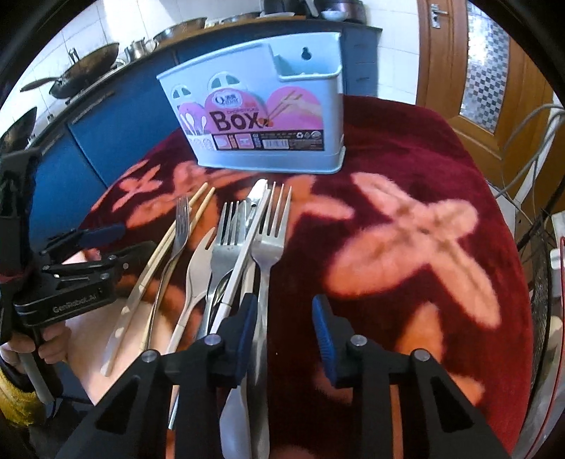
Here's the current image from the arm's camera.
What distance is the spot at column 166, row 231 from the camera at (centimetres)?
about 18.8 centimetres
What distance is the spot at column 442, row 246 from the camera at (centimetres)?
about 13.5 centimetres
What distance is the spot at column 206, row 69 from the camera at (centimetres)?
about 13.8 centimetres
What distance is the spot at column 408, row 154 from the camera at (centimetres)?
about 21.8 centimetres
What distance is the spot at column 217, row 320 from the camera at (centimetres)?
about 12.0 centimetres
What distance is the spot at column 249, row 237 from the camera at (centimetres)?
about 14.9 centimetres
